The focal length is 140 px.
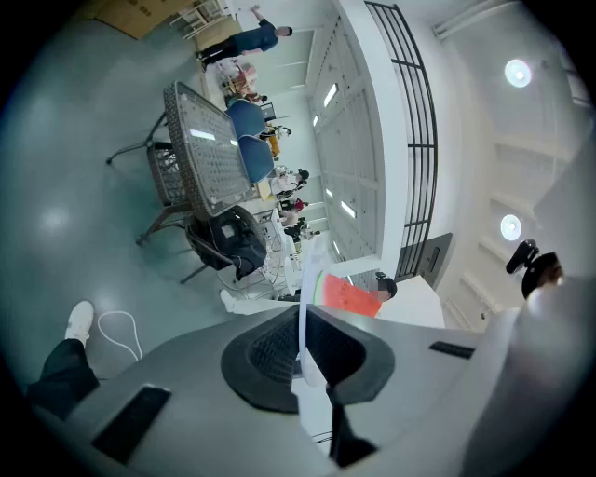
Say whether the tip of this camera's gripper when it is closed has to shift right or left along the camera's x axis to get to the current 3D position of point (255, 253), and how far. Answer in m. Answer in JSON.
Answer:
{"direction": "left", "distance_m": 0.296}

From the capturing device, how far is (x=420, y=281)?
2973 mm

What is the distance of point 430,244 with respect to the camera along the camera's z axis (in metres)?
4.063

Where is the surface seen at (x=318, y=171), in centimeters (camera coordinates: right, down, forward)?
(98.5, -335.9, 682.1)

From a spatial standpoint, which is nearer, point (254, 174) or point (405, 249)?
point (254, 174)

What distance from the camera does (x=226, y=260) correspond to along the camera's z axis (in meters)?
0.704

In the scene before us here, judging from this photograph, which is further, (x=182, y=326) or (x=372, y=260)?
(x=372, y=260)

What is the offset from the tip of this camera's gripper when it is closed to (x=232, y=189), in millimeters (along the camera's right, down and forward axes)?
(-407, -336, 655)

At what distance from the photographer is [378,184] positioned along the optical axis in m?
2.497

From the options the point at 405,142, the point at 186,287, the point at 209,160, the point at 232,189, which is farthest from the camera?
the point at 405,142

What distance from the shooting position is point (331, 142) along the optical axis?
443.2 centimetres

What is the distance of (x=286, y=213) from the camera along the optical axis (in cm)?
396.3

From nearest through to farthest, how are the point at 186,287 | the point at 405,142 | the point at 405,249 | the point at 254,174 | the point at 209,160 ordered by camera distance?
the point at 209,160 < the point at 186,287 < the point at 254,174 < the point at 405,142 < the point at 405,249

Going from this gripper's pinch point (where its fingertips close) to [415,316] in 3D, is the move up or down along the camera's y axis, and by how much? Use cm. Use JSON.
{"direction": "down", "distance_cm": 174.2}

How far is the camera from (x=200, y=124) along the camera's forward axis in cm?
49.2

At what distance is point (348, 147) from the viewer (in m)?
3.423

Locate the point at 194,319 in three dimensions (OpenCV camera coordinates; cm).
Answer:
(-89.7, 69.8, 93.3)

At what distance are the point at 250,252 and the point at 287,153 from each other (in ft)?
22.648

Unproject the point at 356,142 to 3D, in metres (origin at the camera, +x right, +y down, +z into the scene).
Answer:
(1.389, -2.347, 2.954)

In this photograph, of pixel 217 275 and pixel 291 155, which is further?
pixel 291 155

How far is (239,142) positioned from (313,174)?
6335 mm

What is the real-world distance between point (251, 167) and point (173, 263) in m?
1.099

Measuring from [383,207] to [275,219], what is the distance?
1932mm

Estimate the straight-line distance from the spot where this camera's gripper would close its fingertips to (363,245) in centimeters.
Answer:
456.5

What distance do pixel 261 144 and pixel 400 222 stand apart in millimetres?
2615

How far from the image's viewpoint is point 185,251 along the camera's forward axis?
3.454 ft

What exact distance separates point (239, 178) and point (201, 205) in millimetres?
486
